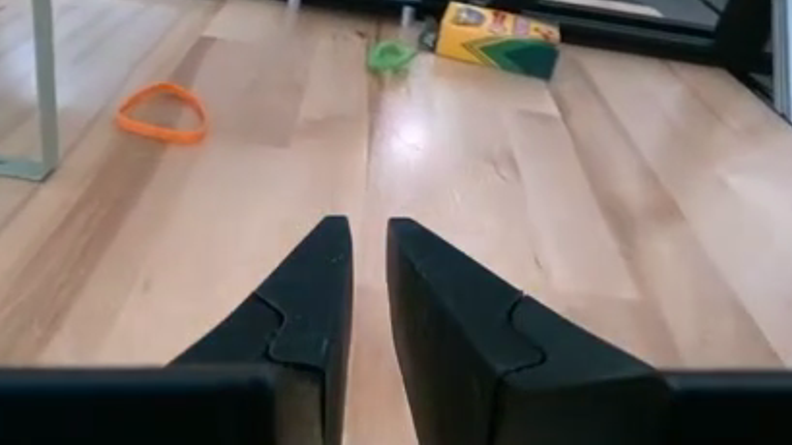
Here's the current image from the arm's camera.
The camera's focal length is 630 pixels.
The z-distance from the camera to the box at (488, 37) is 51.1 centimeters.
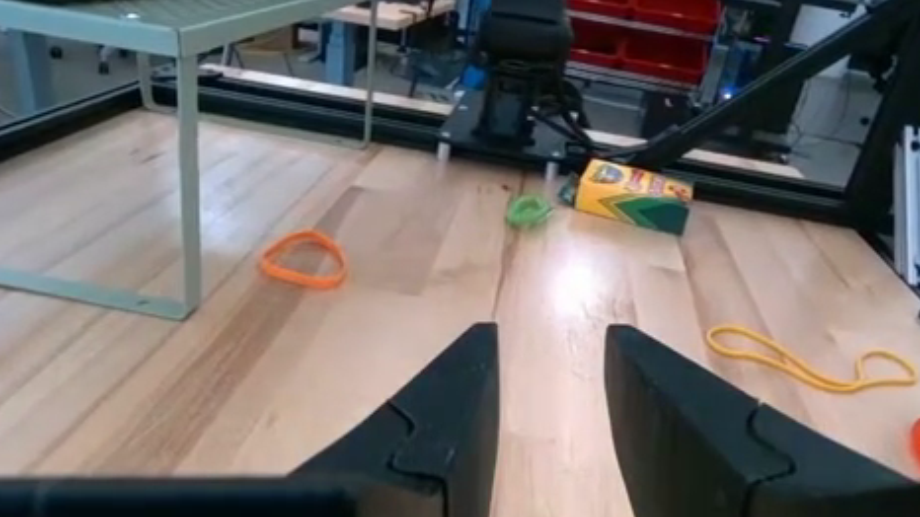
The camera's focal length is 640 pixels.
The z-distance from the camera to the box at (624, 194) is 54.9 centimeters.
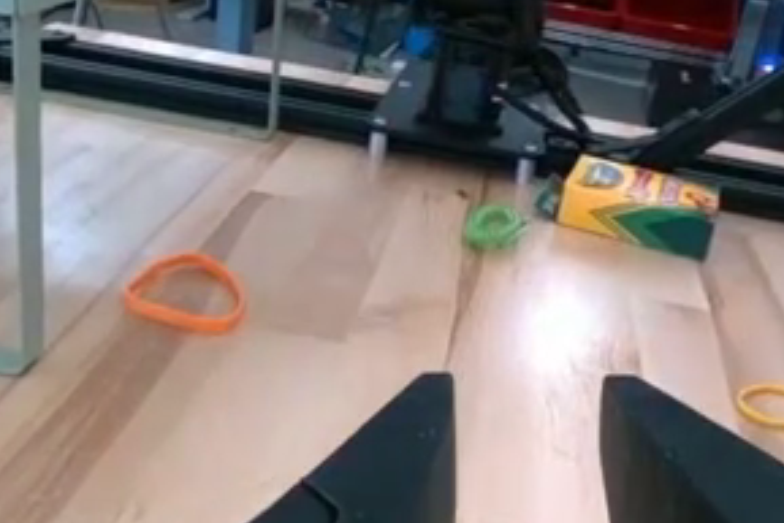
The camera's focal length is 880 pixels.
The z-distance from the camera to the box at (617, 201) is 55.1 centimeters.
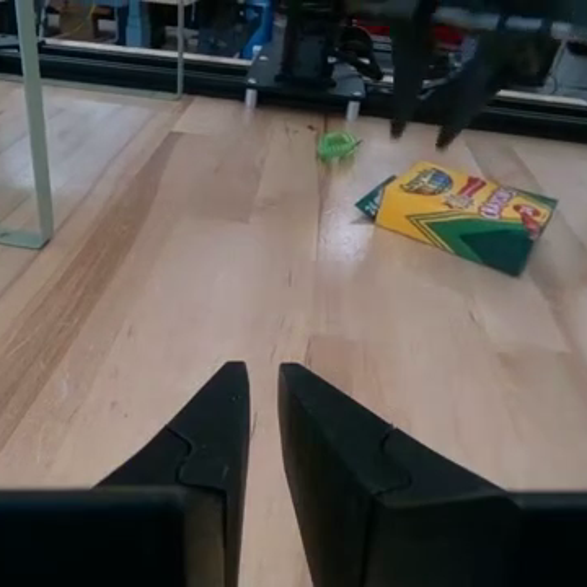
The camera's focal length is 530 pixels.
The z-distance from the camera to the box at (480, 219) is 32.2 centimeters.
